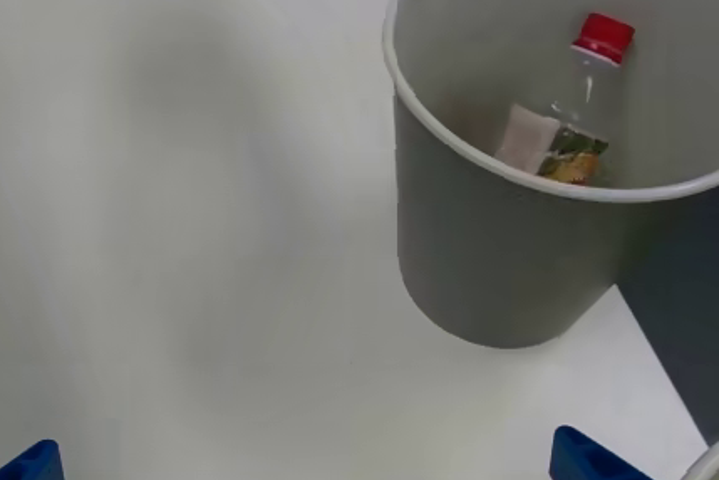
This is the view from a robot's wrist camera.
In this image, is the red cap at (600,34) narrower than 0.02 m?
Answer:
nope
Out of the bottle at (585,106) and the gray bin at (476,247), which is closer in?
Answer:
the gray bin
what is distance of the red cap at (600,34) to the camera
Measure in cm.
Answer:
41.2 cm
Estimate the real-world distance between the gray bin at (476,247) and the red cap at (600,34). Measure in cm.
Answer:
16.3 cm
